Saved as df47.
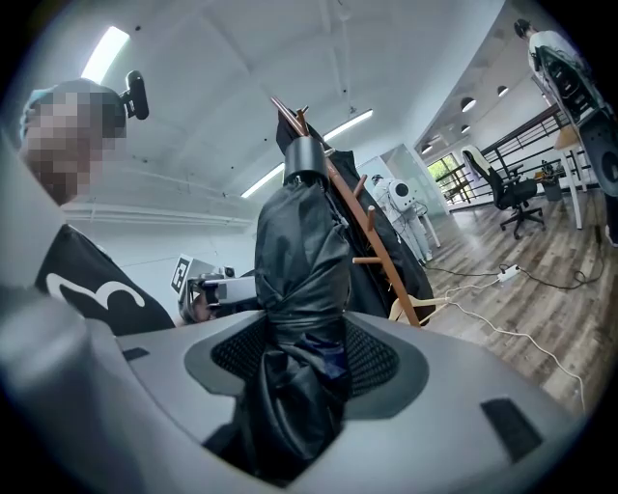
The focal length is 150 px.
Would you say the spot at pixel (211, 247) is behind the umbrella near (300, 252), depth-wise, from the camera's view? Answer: Yes
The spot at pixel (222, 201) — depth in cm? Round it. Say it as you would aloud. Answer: Three hundred fifty-eight centimetres
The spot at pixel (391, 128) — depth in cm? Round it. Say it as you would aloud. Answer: Three hundred four centimetres
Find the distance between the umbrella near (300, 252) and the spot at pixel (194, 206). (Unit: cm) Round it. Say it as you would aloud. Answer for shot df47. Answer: Three hundred seventy-nine centimetres
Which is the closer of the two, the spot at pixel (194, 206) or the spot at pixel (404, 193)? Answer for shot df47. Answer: The spot at pixel (404, 193)
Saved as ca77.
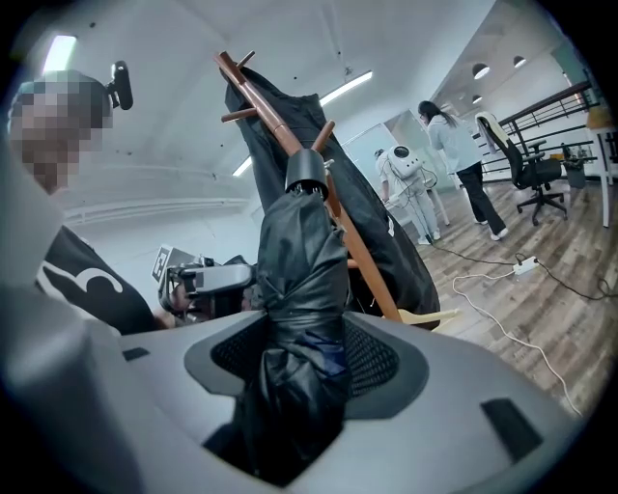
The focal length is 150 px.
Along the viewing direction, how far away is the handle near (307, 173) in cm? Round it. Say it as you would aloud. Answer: Twelve centimetres
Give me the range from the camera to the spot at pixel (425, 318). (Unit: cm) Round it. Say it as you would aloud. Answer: Thirty-one centimetres
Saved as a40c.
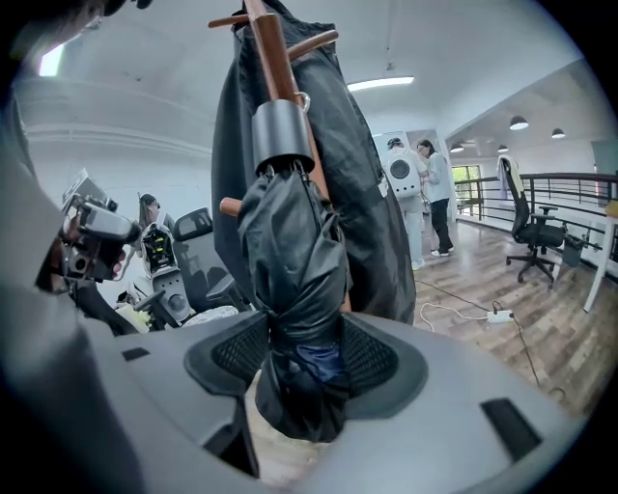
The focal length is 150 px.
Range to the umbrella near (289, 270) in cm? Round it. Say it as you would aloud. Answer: Eight centimetres
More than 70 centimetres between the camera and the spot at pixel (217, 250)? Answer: No
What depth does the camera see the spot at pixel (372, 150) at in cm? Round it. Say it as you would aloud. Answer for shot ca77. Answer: Three hundred thirteen centimetres
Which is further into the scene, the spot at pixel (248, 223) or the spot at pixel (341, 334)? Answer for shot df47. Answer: The spot at pixel (248, 223)
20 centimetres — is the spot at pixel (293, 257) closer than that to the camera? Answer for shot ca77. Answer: Yes
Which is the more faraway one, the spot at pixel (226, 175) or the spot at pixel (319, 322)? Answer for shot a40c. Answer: The spot at pixel (226, 175)
